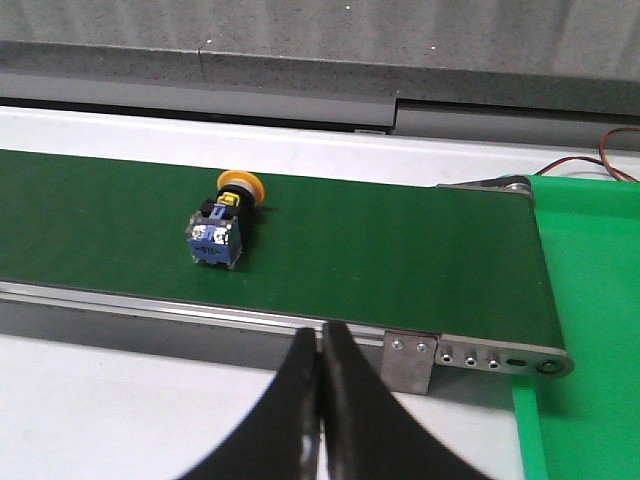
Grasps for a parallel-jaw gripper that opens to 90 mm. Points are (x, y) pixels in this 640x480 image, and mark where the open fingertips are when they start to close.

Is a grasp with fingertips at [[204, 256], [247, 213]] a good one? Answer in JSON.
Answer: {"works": false, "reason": "too_narrow"}

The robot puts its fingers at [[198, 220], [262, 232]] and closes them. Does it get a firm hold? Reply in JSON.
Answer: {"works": true}

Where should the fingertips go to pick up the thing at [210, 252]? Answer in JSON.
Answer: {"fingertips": [[183, 216], [279, 237]]}

